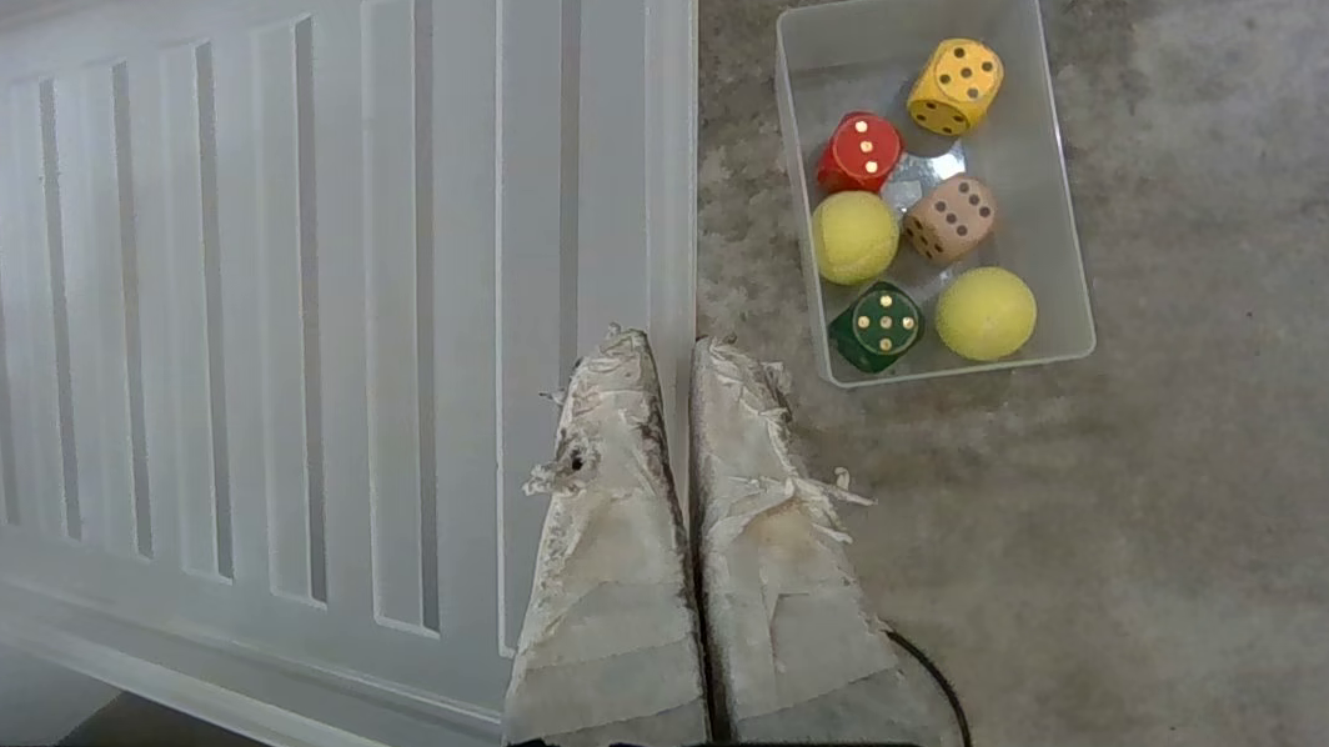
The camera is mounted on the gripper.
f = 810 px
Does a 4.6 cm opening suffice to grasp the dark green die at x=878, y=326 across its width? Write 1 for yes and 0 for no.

0

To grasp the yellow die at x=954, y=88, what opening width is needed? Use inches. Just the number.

2.1

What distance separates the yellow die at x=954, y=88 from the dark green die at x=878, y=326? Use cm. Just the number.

18.0

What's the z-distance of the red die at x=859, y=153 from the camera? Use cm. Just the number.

57.2

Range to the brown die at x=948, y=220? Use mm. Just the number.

569

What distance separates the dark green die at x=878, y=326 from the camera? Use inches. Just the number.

22.3

